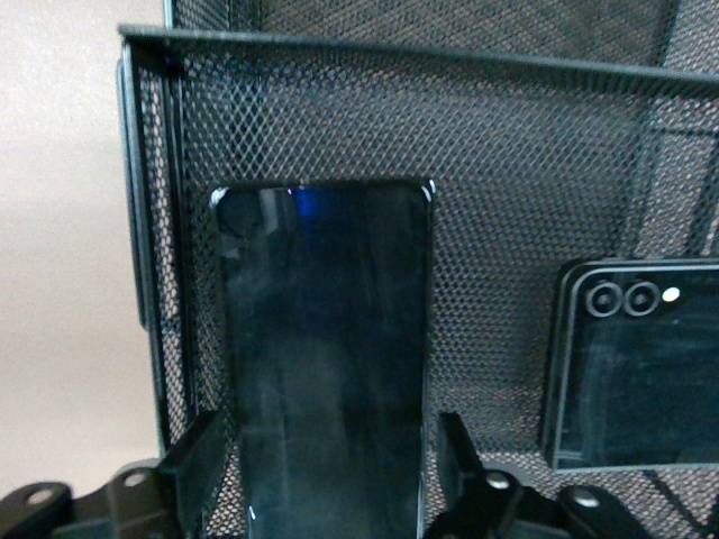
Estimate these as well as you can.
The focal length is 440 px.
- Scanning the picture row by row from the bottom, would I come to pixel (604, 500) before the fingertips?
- Yes.
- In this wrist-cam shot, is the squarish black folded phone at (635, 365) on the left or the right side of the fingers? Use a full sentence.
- Relative to my fingers, the squarish black folded phone at (635, 365) is on my right.
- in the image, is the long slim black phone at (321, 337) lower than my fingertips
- No.
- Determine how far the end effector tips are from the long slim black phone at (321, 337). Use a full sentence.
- Measured from the fingertips, the long slim black phone at (321, 337) is 4.6 centimeters away.
